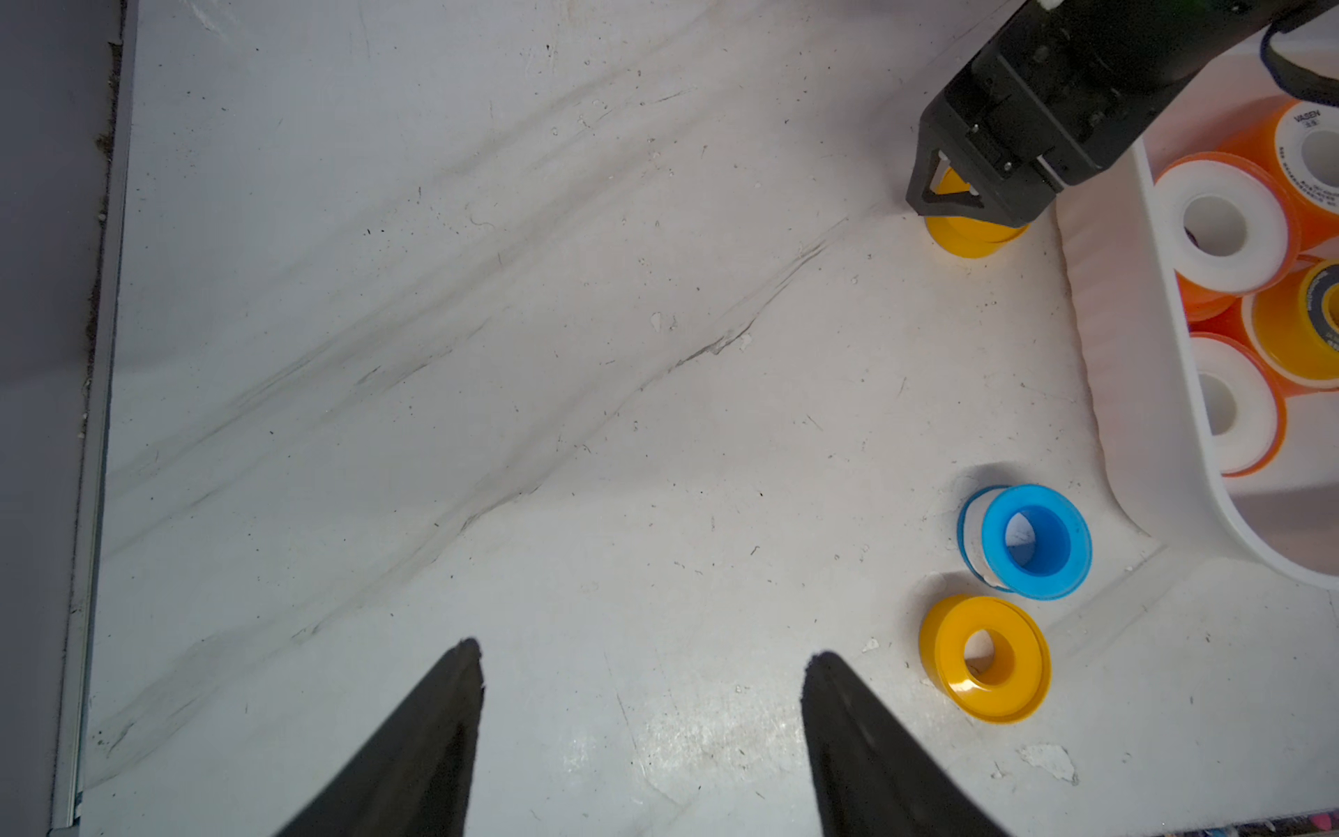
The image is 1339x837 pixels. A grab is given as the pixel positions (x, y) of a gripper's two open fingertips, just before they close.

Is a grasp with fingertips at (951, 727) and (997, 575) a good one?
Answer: No

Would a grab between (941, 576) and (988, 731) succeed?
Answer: Yes

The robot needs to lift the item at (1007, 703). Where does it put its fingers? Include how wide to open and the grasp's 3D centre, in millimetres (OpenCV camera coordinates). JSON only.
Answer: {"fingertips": [[912, 576], [1043, 723]], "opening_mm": 90, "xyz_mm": [167, 116, 247]}

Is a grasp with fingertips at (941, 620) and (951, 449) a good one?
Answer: No

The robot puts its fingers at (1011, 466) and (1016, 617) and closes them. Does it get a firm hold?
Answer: Yes

